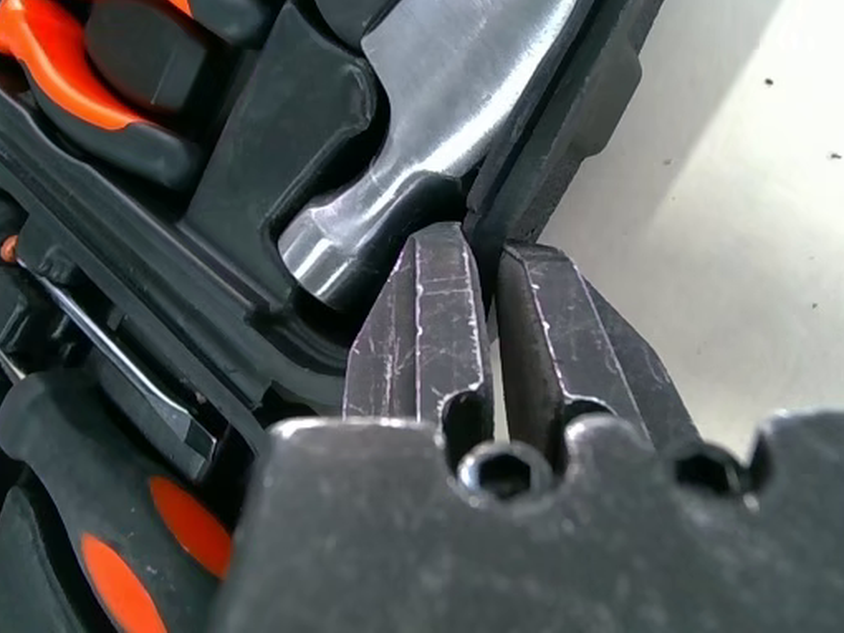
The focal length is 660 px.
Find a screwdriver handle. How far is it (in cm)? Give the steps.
Location: (153, 549)
Endpoints: (68, 534), (164, 472)
Size in the image = sqrt((164 - 68)**2 + (534 - 472)**2) = 114 px
Actual size ~ 2.4 cm
Distance from the camera = focal length * actual size / size in the image = 660 * 2.4 / 114 = 13.9 cm
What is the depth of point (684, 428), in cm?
6.0
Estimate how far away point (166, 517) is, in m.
0.133
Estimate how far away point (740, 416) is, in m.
0.110
